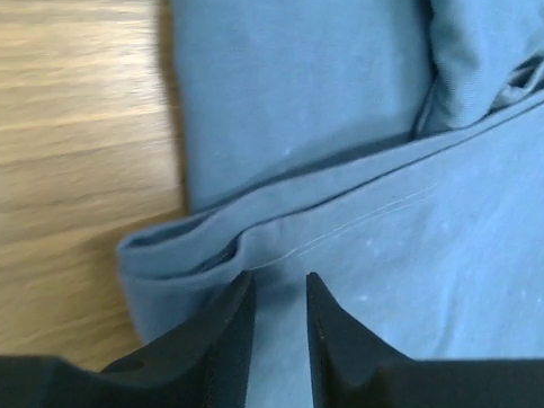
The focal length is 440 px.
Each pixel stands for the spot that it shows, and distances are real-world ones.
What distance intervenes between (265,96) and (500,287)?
18.0 cm

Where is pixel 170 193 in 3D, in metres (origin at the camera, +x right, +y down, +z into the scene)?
(-0.030, -0.003, 0.134)

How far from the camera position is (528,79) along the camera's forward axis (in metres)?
0.21

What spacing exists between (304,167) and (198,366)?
0.307 feet

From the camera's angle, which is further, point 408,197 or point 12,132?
point 408,197

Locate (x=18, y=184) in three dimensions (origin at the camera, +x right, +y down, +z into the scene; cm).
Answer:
(-6.4, -0.5, 11.4)

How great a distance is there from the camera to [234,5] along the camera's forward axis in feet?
0.43

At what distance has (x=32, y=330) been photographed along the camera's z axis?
0.400 ft

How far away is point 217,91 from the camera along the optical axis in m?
0.13

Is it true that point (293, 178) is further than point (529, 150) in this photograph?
No

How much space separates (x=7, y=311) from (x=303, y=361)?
10.3cm

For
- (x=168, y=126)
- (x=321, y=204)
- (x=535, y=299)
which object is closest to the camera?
(x=168, y=126)

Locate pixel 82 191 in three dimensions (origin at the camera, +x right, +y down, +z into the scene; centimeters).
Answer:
(-5.1, -0.3, 12.2)

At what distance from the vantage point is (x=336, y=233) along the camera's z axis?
0.16 metres

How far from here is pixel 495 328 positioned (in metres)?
0.24

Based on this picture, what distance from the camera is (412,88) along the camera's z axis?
17.4 centimetres

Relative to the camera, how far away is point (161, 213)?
13.4 centimetres

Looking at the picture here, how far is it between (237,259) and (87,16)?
0.255 feet

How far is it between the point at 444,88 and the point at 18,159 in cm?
14.9

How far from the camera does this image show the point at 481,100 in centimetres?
18.1

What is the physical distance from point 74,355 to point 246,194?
70mm

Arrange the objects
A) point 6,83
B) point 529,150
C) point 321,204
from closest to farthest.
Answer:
1. point 6,83
2. point 321,204
3. point 529,150

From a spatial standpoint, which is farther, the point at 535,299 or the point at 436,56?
the point at 535,299
